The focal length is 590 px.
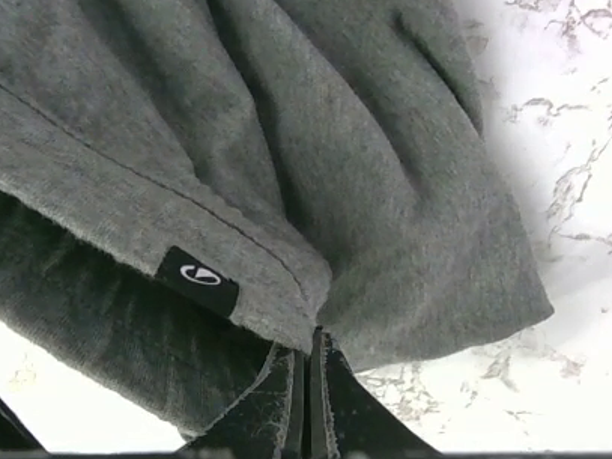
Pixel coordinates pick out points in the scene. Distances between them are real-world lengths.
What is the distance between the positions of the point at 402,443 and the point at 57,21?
5.67 inches

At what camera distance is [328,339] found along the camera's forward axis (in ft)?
0.450

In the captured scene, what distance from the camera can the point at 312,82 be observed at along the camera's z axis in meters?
0.198

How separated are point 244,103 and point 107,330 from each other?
82 millimetres

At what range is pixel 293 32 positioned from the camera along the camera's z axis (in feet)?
0.653

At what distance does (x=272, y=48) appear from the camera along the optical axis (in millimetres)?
201

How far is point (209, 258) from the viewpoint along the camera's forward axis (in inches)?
5.57

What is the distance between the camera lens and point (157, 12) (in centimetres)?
18.7

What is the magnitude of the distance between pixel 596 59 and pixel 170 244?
162mm

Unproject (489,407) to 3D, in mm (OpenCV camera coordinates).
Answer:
(78, 75, 242)

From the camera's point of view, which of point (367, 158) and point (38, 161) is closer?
point (38, 161)

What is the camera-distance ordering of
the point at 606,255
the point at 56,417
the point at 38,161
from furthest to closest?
the point at 56,417 → the point at 606,255 → the point at 38,161

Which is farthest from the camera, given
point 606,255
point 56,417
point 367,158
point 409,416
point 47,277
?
point 56,417

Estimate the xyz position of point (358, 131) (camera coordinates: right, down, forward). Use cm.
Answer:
(1.8, -3.2, 19.7)

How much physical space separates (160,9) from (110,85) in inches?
1.49

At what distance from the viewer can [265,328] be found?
0.136 m

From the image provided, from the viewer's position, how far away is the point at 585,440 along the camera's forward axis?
0.236 meters

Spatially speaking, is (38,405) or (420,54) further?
(38,405)

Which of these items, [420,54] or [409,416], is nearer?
[420,54]

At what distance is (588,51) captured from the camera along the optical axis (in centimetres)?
20.6

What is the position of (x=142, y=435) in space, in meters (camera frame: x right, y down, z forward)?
(-0.081, 0.102, 0.286)

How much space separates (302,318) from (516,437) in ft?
0.493

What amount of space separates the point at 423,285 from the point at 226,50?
0.344ft
